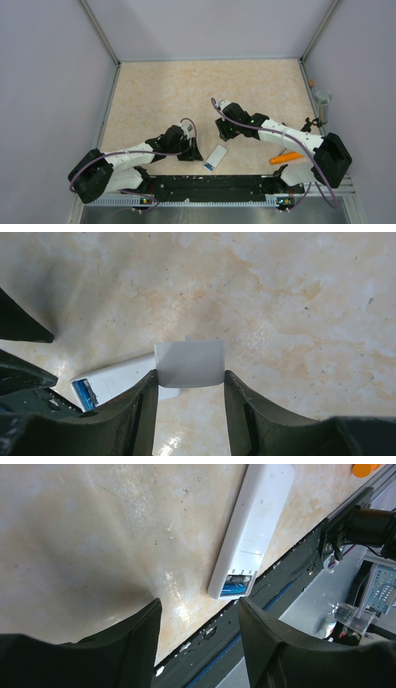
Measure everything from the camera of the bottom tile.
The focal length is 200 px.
What is the depth gap between the gripper fingertips and the blue battery at <235, 588>, along the approach direction only? A rough figure will do.
Answer: About 35 mm.
Could you work out how far sideways the hand must move to line up with the blue battery at <235, 588>? A rough figure will do.
Answer: 33 mm right.
